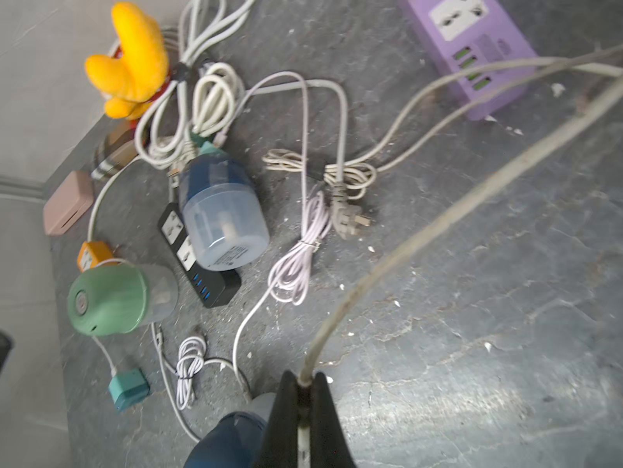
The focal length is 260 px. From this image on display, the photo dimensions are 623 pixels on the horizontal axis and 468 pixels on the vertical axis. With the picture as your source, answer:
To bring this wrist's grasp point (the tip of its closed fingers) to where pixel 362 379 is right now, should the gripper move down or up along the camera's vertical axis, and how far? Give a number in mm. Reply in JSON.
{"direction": "down", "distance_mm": 93}

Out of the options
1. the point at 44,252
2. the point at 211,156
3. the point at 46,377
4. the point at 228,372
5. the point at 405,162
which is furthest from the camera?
the point at 44,252

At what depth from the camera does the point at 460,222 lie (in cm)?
24.5

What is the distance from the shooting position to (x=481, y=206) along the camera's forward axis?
0.782ft

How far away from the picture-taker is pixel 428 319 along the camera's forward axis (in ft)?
0.828

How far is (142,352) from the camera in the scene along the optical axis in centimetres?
44.2

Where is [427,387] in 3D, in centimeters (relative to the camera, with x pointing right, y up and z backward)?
(11.0, -13.6, -24.9)

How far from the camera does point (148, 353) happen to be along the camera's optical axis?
43.5cm

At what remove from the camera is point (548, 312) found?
21.4 cm

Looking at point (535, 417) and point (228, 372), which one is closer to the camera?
point (535, 417)

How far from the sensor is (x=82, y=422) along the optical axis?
20.29 inches

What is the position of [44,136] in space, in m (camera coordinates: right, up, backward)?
(-0.588, 0.199, -0.569)

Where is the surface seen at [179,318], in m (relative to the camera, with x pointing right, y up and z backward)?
(-0.206, -0.122, -0.405)

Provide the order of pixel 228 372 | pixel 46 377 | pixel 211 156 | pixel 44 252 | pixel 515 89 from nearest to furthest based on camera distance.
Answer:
pixel 515 89 < pixel 211 156 < pixel 228 372 < pixel 46 377 < pixel 44 252

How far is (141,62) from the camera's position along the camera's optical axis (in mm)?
308

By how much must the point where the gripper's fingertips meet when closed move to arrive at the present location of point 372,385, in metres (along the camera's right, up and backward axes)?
(0.063, -0.096, -0.177)

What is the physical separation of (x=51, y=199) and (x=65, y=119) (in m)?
0.162

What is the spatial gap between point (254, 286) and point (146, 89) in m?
0.268

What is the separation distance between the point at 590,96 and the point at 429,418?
0.288 m

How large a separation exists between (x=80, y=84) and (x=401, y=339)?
69.4cm

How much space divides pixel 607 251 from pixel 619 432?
122 millimetres

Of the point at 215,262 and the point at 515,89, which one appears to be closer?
the point at 515,89

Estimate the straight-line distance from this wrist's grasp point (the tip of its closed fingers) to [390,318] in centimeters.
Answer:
19.3

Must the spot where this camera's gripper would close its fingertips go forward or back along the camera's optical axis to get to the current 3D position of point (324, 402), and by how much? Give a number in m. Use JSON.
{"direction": "back", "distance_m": 0.018}

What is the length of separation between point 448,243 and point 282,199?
0.634ft

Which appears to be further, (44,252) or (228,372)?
(44,252)

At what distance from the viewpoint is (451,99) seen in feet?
0.828
